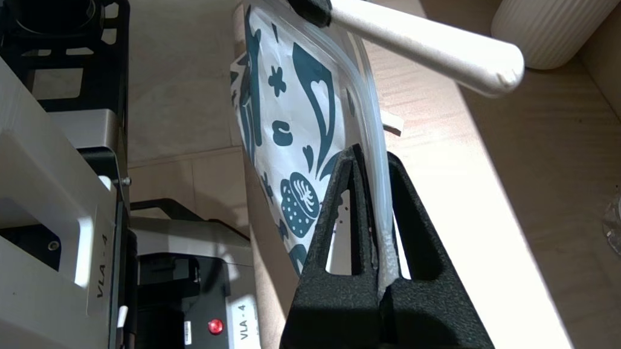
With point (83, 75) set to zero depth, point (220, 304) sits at 27.3 cm.
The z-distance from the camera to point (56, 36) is 48.7 cm.
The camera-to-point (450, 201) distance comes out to 30.7 cm.
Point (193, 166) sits 119.8 cm from the camera.
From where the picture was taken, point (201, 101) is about 132.1 cm away.
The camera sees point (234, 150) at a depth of 123.1 cm.
